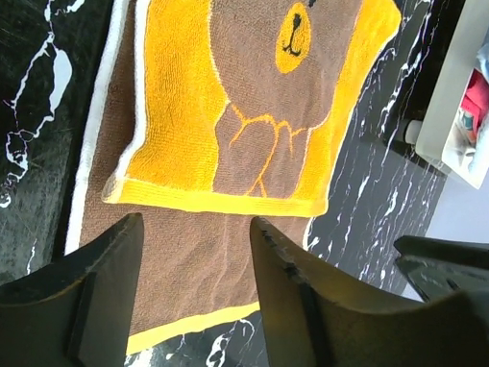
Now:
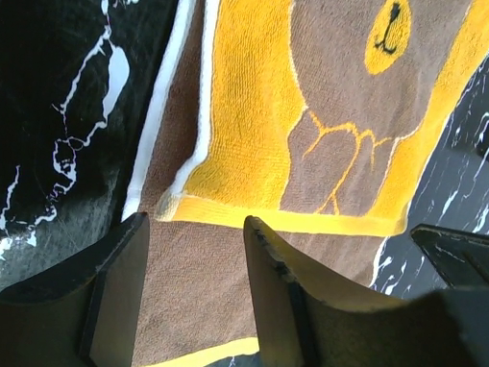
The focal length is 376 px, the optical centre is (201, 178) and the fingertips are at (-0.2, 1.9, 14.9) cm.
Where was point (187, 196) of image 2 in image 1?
[129, 179]
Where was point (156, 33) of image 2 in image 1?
[93, 37]
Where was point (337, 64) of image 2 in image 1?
[252, 64]
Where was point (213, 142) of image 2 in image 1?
[149, 129]
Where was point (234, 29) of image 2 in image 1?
[162, 34]
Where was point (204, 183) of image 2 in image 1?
[144, 166]
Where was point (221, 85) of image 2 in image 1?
[153, 80]
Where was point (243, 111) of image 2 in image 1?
[174, 103]
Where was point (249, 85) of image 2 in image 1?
[177, 82]
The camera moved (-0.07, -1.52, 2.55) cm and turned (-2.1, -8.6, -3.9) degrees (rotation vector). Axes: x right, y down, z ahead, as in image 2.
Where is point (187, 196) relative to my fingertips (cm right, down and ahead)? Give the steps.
Match in image 1: (129, 179)
Lens distortion: small
Without the rotation = (129, 179) rotated by (2.1, 8.6, 3.9) degrees = (187, 162)
Parallax in y = 162 − 196 = -34 px
Pixels from centre = 162 − 178 = -16 px
Depth = (focal length × move down − pixels from centre × move ahead) ÷ parallax = (376 × (-1.52) − (-16) × 2.55) ÷ (-34) = (-571.52 − (-40.8)) ÷ (-34) = -530.72 ÷ (-34) = 15.6 cm
Right of the camera = (x − centre x) × depth ÷ focal length = (187 − 201) × 15.6 ÷ 376 = -0.6 cm
Down from the camera = (y − centre y) × depth ÷ focal length = (196 − 178) × 15.6 ÷ 376 = 0.7 cm
Offset = (right, down, depth) − fingertips = (-0.6, 0.7, 15.6) − (-0.2, 1.9, 14.9) = (-0.4, -1.2, 0.7) cm
Would closing now pinch that exact spot? maybe
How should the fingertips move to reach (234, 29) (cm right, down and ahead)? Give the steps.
Match in image 1: (162, 34)
Lens distortion: small
Without the rotation = (162, 34) rotated by (2.1, 8.6, 3.9) degrees = (229, 18)
Parallax in y = 18 − 29 = -11 px
Pixels from centre = 18 − 178 = -160 px
Depth = (focal length × move down − pixels from centre × move ahead) ÷ parallax = (376 × (-1.52) − (-160) × 2.55) ÷ (-11) = (-571.52 − (-408)) ÷ (-11) = -163.52 ÷ (-11) = 14.9 cm
Right of the camera = (x − centre x) × depth ÷ focal length = (234 − 201) × 14.9 ÷ 376 = 1.3 cm
Down from the camera = (y − centre y) × depth ÷ focal length = (29 − 178) × 14.9 ÷ 376 = -5.9 cm
Offset = (right, down, depth) − fingertips = (1.3, -5.9, 14.9) − (-0.2, 1.9, 14.9) = (1.5, -7.8, 0.0) cm
Would closing now pinch that exact spot? no
